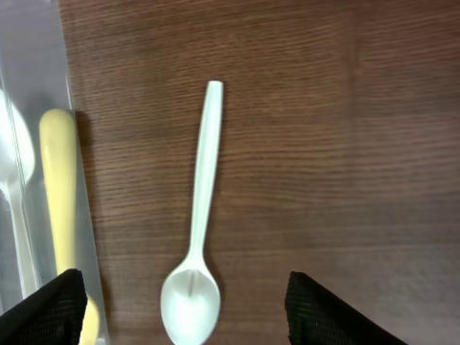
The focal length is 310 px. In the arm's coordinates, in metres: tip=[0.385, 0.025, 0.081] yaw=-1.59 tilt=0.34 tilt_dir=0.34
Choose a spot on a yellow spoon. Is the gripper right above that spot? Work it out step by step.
Yellow spoon: at (57, 125)
Where the gripper would land: (204, 214)
Gap right in the image ≈ -0.087 m
Gap up in the image ≈ 0.051 m
Image right, in the arm's axes = (cos(yaw), sin(yaw)) = (cos(-1.59), sin(-1.59)) = (-0.019, -1.000)
Image up, in the arm's axes = (-sin(yaw), cos(yaw)) = (1.000, -0.019)
Move = gap right · image right + gap up · image up = -0.087 · (-0.019, -1.000) + 0.051 · (1.000, -0.019) = (0.053, 0.086) m
New position = tip + move = (0.385, 0.025) + (0.053, 0.086) = (0.438, 0.111) m
Length of the move = √(0.053² + 0.086²) = 0.101 m
Lined up (within 0.02 m)? 0.101 ≥ 0.02, so no
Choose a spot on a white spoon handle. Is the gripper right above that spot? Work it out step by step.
White spoon handle: at (212, 106)
Where the gripper would land: (204, 214)
Gap right in the image ≈ 0.003 m
Gap up in the image ≈ 0.062 m
Image right, in the arm's axes = (cos(yaw), sin(yaw)) = (cos(-1.59), sin(-1.59)) = (-0.019, -1.000)
Image up, in the arm's axes = (-sin(yaw), cos(yaw)) = (1.000, -0.019)
Move = gap right · image right + gap up · image up = 0.003 · (-0.019, -1.000) + 0.062 · (1.000, -0.019) = (0.062, -0.004) m
New position = tip + move = (0.385, 0.025) + (0.062, -0.004) = (0.447, 0.021) m
Length of the move = √(0.062² + (-0.004)²) = 0.062 m
Lined up (within 0.02 m)? 0.062 ≥ 0.02, so no
